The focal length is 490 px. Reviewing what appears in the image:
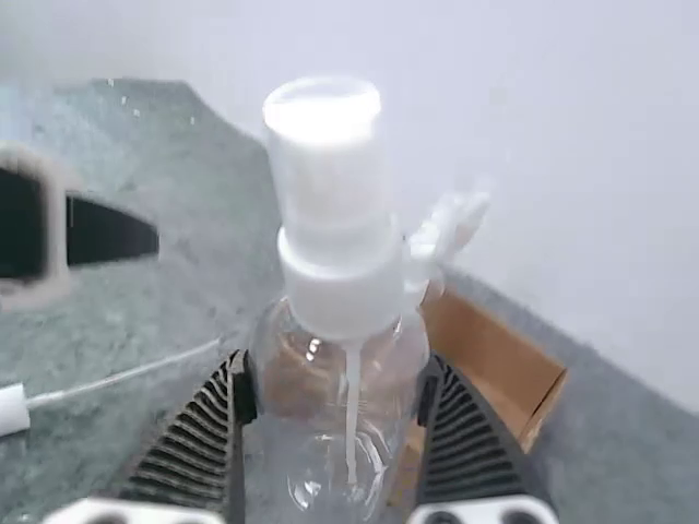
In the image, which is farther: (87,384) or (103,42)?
(103,42)

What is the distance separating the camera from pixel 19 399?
280 mm

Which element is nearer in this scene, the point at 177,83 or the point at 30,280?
the point at 30,280

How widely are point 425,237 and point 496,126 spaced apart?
278mm

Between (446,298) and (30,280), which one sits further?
(446,298)

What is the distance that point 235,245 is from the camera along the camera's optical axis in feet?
1.530

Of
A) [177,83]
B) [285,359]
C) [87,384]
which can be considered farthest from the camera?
[177,83]

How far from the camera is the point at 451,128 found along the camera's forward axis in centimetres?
51.1

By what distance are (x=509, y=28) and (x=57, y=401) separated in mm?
463

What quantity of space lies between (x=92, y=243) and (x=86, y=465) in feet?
0.525

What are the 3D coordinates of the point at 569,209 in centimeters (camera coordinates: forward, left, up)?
(46.6, -19.8, 5.1)

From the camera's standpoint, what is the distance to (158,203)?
0.487 meters

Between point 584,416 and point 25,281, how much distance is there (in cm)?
40.0

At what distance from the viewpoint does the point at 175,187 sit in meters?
0.521

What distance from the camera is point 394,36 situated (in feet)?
1.698

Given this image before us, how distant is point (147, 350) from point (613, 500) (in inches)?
13.26

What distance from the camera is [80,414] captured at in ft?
0.945

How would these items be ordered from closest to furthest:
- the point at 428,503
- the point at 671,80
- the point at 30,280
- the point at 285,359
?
1. the point at 428,503
2. the point at 285,359
3. the point at 30,280
4. the point at 671,80

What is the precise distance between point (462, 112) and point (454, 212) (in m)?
0.228

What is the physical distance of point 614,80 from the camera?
0.418 metres

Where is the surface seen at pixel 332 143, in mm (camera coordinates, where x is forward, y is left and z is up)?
(74, 4, 18)

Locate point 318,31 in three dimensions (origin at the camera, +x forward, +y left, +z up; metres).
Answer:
(0.567, 0.048, 0.266)

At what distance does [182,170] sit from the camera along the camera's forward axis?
55.4 cm
